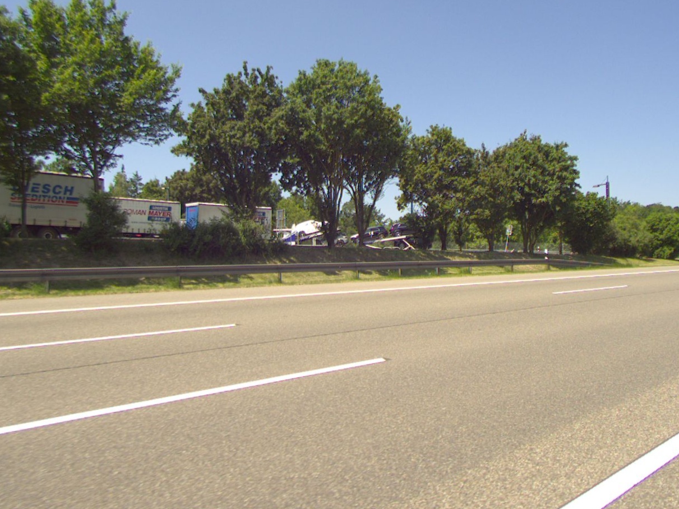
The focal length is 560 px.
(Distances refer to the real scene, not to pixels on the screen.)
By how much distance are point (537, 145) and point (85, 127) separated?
35096 millimetres

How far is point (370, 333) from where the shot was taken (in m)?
9.19

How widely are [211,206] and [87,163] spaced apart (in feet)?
76.4

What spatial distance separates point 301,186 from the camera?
3601 cm

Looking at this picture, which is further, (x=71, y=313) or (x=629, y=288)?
(x=629, y=288)

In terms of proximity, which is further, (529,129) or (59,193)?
(529,129)

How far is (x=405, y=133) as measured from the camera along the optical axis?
115 feet

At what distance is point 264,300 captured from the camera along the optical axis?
14.0 m

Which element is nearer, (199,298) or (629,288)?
(199,298)

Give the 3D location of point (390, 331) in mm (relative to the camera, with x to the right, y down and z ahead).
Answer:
(843, 1234, 9346)

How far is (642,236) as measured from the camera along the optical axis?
57.6m

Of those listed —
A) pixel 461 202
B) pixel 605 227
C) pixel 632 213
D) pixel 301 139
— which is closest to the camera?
pixel 301 139

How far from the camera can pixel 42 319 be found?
33.6 ft

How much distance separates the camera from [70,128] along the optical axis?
25.3 metres

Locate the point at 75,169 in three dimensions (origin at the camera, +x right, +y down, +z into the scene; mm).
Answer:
(-12003, -3744, 24718)

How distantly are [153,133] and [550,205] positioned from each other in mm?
32135

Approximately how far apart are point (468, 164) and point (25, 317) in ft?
116

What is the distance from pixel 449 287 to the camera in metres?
19.5

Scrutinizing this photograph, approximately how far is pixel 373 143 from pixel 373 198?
20.9 ft

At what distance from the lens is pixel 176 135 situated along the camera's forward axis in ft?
95.0

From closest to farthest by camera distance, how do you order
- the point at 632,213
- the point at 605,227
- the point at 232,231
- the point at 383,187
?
the point at 232,231
the point at 383,187
the point at 605,227
the point at 632,213

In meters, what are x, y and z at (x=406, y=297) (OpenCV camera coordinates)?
(1.86, 1.15, 15.68)

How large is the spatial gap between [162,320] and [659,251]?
224 ft
